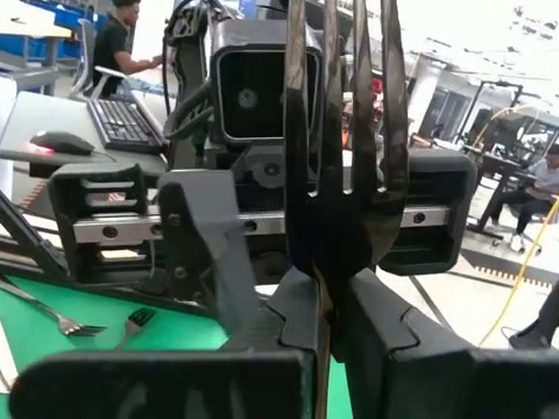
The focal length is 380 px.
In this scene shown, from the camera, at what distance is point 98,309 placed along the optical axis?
0.543 meters

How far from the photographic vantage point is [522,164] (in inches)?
168.43

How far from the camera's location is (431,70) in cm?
484.7

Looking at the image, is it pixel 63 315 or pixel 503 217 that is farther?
pixel 503 217

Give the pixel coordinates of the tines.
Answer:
(331, 140)

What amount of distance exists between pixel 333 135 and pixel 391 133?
0.51 inches

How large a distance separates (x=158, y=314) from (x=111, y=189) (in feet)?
1.455

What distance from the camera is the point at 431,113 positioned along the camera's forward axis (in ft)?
16.205

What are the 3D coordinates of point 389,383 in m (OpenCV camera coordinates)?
(0.019, 0.031, 0.066)

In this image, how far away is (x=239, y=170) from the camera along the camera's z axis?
18.6cm

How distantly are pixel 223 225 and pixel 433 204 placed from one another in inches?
4.06

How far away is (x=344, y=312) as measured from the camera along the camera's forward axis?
9.5 cm

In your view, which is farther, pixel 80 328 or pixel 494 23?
pixel 494 23

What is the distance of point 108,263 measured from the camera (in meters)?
0.187

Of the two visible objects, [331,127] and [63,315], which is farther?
[63,315]

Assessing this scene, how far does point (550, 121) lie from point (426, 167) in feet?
16.922

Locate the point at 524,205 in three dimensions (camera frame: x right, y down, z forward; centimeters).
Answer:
(276.1, -4.6, 413.3)

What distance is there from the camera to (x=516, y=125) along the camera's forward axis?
4.324m
